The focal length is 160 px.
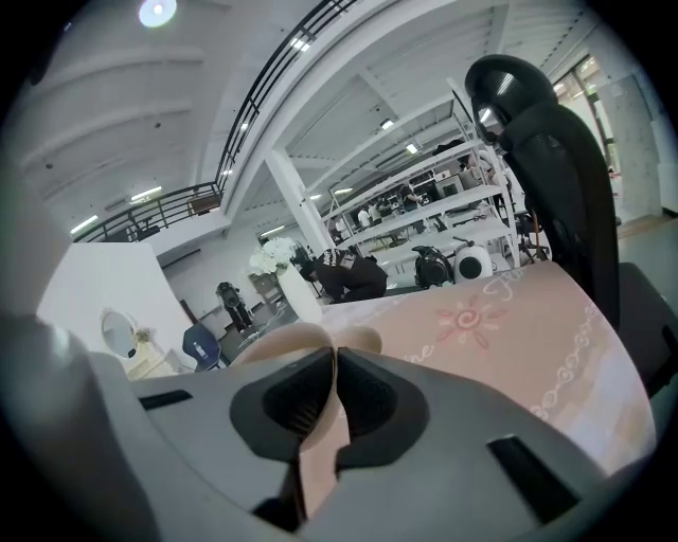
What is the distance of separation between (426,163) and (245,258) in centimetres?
506.5

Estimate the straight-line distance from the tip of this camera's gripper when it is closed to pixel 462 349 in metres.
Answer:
0.19

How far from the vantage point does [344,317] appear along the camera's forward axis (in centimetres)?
41.6

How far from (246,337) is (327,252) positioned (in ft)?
8.89

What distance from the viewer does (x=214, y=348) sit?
1502 mm

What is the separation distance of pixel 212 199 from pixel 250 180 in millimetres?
2096

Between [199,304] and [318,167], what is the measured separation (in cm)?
451.7

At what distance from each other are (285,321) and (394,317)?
9.049ft

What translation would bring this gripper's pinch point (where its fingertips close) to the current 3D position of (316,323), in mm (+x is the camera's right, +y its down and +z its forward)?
(-54, 110, 353)

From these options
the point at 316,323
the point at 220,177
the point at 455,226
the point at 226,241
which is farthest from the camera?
the point at 226,241

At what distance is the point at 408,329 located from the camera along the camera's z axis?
0.26 m

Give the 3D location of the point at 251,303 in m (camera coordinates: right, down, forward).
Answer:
(-2.582, 1.053, 4.461)

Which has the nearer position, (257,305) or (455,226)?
(455,226)

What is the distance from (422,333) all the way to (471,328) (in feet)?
0.25

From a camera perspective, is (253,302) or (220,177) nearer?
(220,177)

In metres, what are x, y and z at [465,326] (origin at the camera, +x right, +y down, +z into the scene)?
(0.194, 0.087, 0.195)

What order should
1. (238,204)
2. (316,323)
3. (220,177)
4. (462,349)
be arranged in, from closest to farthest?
(462,349)
(316,323)
(238,204)
(220,177)

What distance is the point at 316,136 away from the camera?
2328mm

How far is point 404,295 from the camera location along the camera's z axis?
361mm

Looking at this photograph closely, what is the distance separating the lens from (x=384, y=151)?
5.449 feet

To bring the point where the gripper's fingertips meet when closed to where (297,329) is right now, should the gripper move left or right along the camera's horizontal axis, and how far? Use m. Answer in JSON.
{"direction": "left", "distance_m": 0.028}

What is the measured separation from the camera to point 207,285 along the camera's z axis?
3.64 m

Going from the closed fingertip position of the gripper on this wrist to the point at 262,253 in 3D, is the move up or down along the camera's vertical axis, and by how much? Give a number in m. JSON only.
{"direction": "up", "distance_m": 0.091}

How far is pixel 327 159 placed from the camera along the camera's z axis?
3.43 meters

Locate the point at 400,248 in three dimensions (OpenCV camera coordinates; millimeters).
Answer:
(908, -289, 2167)

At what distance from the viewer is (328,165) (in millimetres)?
3480

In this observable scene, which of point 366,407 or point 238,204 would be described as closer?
point 366,407
